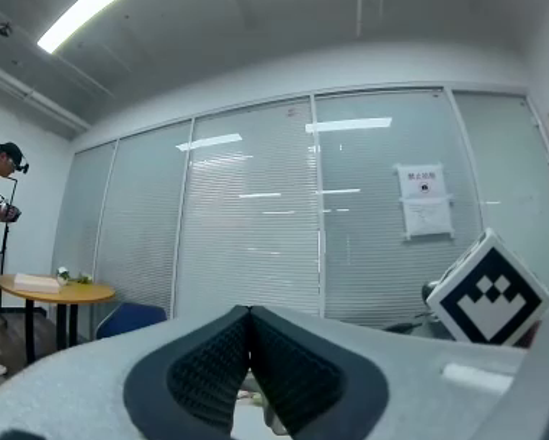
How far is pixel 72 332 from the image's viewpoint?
1.379 meters

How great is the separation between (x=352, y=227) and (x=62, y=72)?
4055 mm

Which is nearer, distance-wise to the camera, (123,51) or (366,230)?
(366,230)

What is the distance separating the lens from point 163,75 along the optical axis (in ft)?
6.868

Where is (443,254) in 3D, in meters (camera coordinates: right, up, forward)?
(1.073, -0.233, 1.229)

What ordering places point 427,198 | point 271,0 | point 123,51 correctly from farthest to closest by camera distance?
point 123,51, point 271,0, point 427,198

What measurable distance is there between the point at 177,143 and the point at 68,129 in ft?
7.430

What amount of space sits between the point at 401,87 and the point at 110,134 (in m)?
3.118

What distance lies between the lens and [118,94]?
2.254 metres

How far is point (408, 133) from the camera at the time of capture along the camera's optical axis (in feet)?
4.592

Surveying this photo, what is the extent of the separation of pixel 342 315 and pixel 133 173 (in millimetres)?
2183

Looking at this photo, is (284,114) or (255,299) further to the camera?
(284,114)

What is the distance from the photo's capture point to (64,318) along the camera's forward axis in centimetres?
112.5

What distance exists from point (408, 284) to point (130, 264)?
2141 mm

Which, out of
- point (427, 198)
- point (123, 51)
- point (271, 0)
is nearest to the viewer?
point (427, 198)

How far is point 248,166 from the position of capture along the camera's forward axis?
1.610m

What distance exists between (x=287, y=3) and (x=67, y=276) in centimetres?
337.6

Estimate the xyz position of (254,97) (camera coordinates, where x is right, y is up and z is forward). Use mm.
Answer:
(-159, 1075, 1729)

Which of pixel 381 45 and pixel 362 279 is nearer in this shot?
pixel 362 279

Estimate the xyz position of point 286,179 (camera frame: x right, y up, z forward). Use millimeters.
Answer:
(85, 286, 1531)

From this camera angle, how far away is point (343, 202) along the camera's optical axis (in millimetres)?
1420

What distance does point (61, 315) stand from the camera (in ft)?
3.634

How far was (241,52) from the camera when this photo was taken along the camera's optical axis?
1.885m
